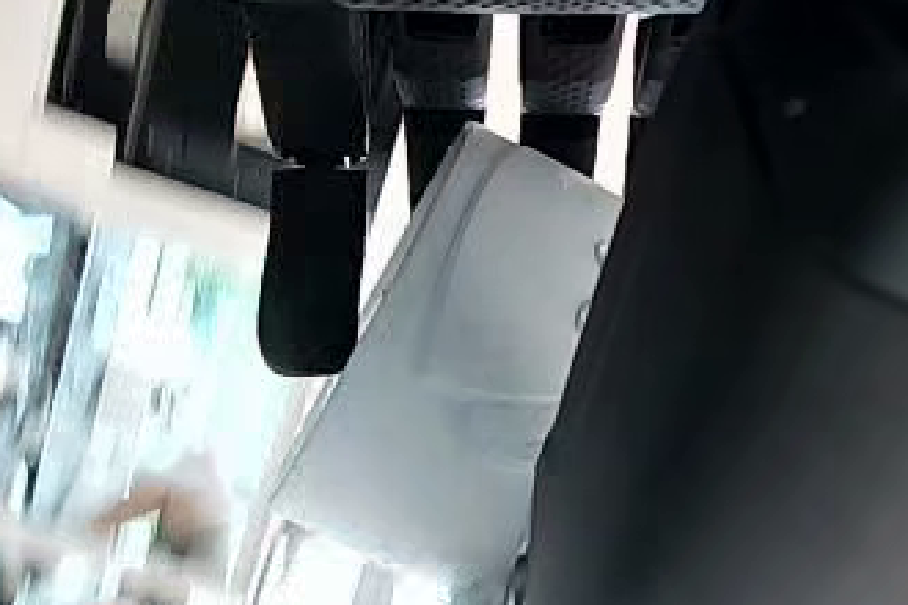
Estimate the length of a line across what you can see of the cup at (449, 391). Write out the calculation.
Physical size ≈ 5.9 cm
Edge pixels: (377, 554), (551, 162)
Size in the image = √((551 − 377)² + (554 − 162)²) = 429 px
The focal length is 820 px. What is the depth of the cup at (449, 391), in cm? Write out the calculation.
Distance from the camera = focal length × physical size / size in the image = 820 × 5.9 / 429 = 11.3 cm
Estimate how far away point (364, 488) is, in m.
0.109
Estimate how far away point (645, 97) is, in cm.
12.7
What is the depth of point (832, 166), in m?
0.046
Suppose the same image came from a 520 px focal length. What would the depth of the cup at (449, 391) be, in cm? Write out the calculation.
Distance from the camera = focal length × physical size / size in the image = 520 × 5.9 / 429 = 7.2 cm
